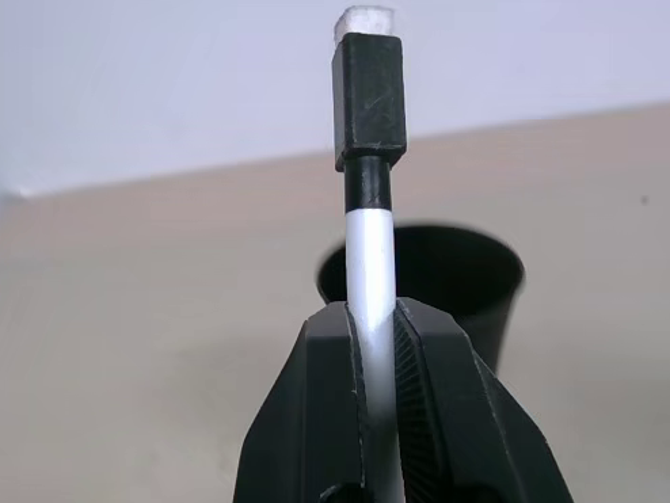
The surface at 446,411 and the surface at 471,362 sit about 1.0 centimeters from each other.
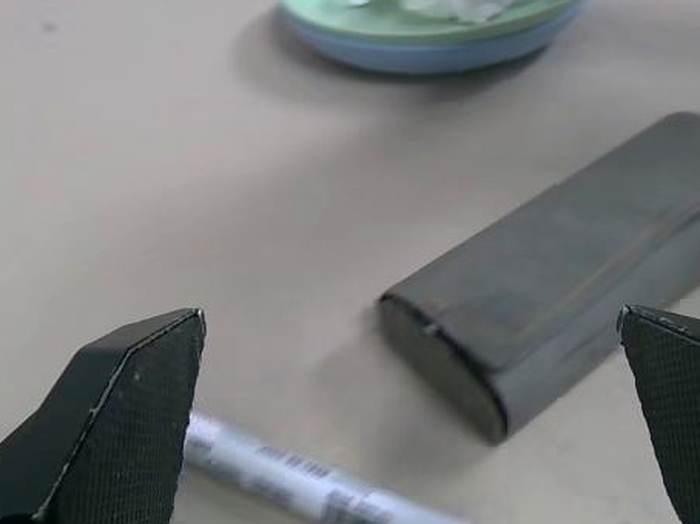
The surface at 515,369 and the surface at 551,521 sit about 4.1 centimeters from each other.
